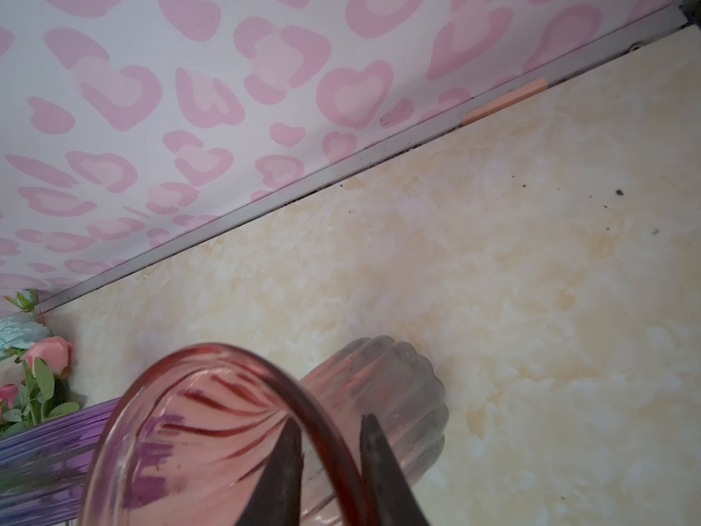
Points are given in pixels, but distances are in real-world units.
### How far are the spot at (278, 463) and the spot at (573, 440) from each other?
243 millimetres.

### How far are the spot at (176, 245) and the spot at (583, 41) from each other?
511 millimetres.

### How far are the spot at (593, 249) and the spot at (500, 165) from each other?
97 millimetres.

